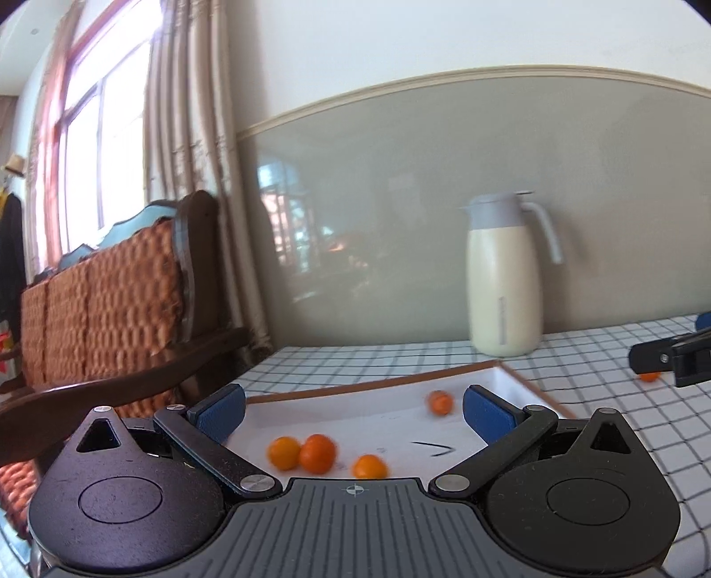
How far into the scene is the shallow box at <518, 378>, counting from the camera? about 0.350 m
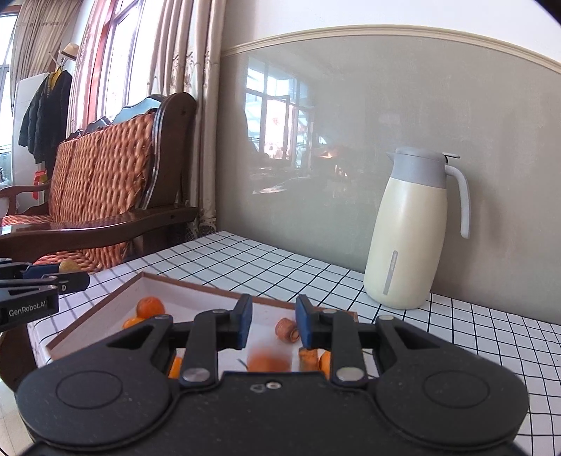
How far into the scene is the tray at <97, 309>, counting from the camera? about 0.279 m
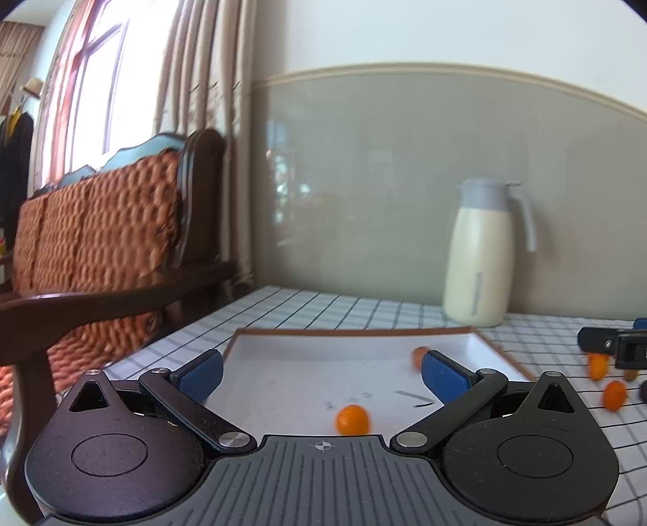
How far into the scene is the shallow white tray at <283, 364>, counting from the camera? about 0.374 m
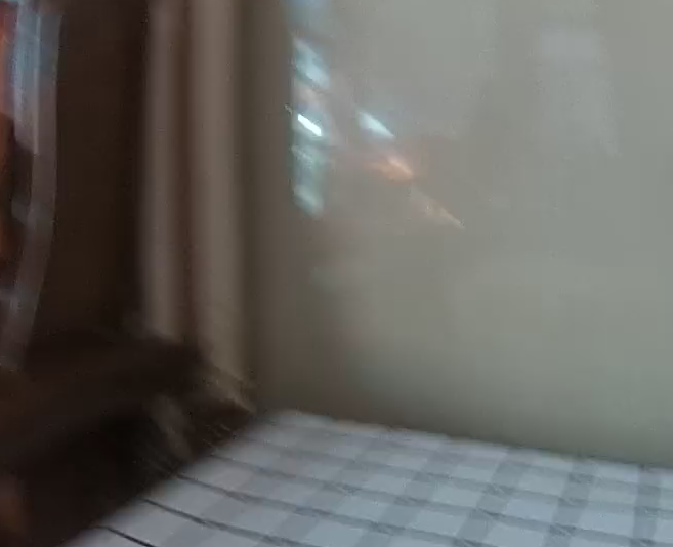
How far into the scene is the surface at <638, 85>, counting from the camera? about 0.509 m
